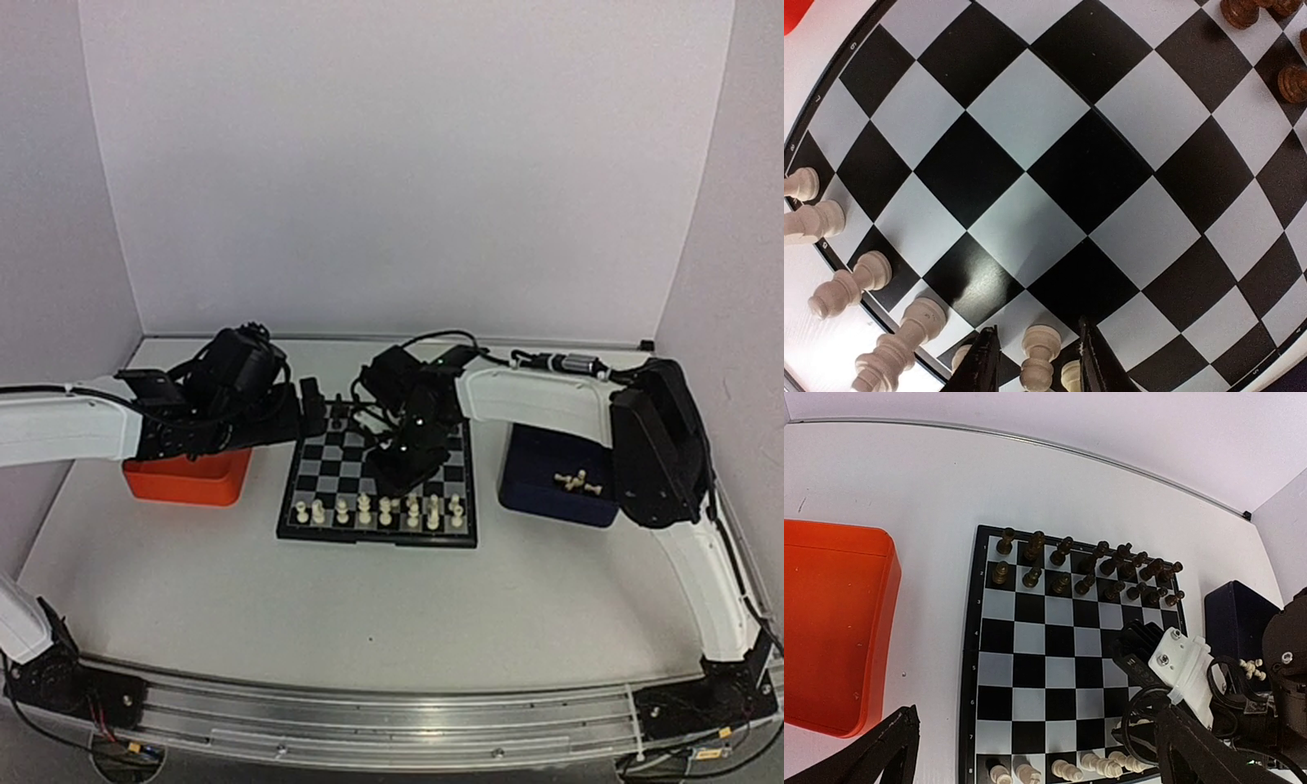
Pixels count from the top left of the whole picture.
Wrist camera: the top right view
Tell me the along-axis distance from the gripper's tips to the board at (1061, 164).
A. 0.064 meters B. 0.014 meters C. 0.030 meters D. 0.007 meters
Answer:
C.
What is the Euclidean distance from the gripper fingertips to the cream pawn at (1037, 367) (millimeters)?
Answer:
11 millimeters.
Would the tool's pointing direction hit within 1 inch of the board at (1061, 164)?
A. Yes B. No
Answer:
B.
